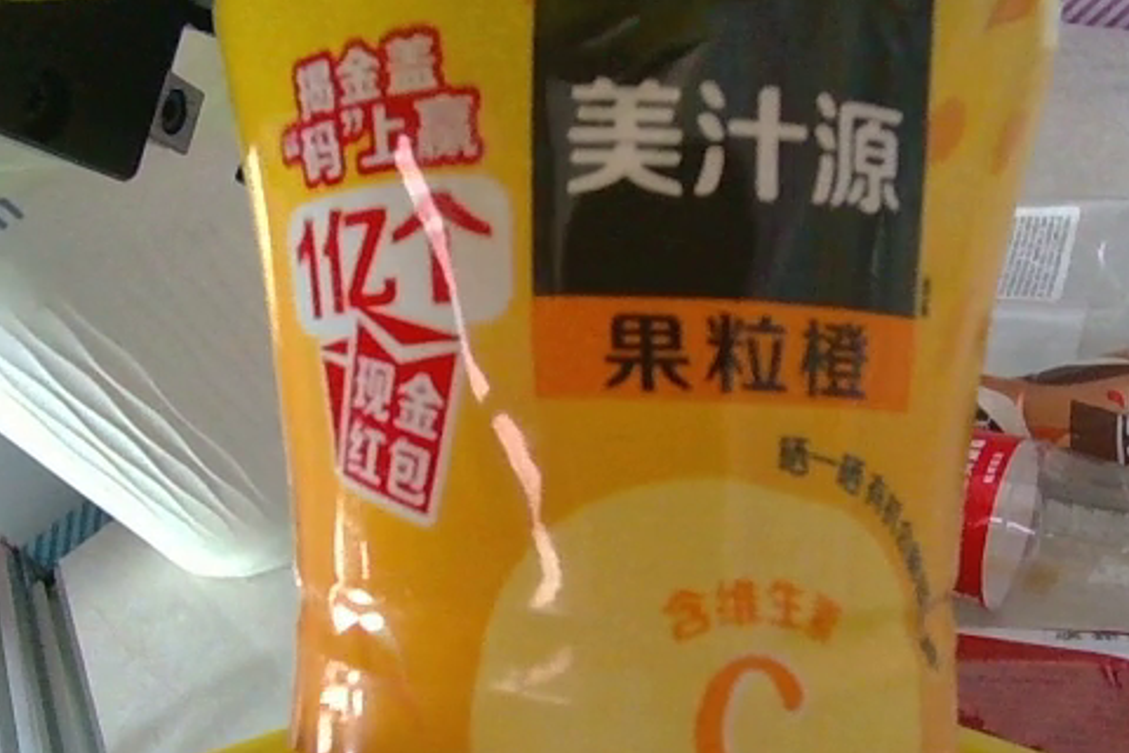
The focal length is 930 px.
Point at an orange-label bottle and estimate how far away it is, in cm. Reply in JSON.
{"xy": [629, 554], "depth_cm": 5.2}
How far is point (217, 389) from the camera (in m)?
0.42
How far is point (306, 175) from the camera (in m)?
0.06
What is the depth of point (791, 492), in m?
0.05
